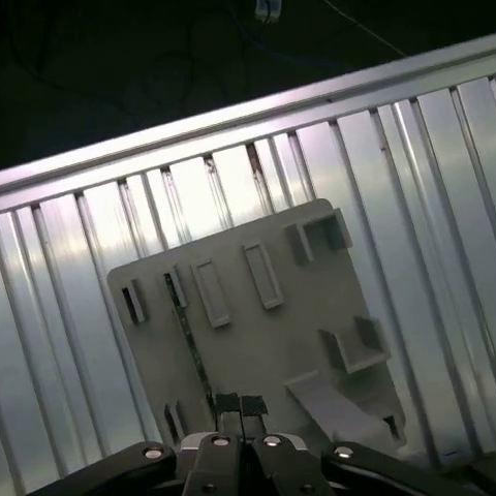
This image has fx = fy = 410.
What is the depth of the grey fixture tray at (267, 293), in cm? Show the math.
Real span ≈ 19.9 cm
Edge pixels: (147, 397), (374, 319)
Span in pixels = √((374 - 147)² + (397 - 319)²) = 240 px
Distance = focal length × real span / span in pixels = 410 × 19.9 / 240 = 34.0 cm
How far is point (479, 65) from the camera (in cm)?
37.8
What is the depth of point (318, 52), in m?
1.19
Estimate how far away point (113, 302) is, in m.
0.36
